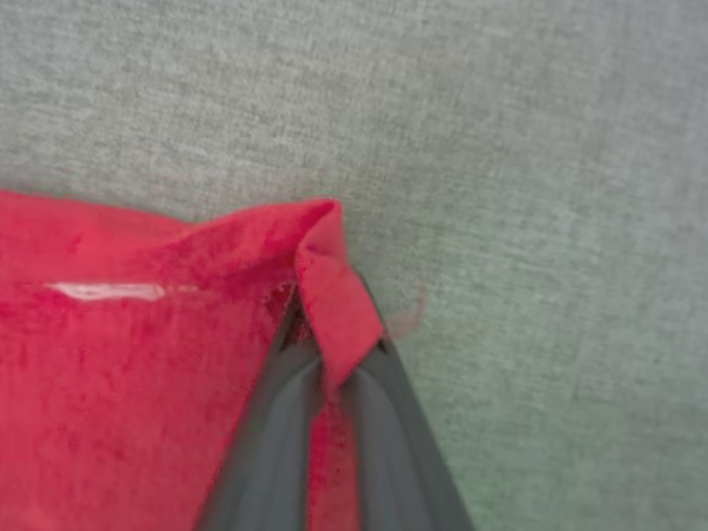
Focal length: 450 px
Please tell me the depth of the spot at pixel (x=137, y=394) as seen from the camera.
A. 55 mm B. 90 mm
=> B
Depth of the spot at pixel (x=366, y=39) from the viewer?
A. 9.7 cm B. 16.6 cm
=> A
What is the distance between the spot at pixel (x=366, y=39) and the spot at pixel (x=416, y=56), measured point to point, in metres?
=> 0.011 m
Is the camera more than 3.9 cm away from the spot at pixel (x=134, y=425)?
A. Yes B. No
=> A
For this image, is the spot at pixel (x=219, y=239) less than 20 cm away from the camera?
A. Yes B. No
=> A
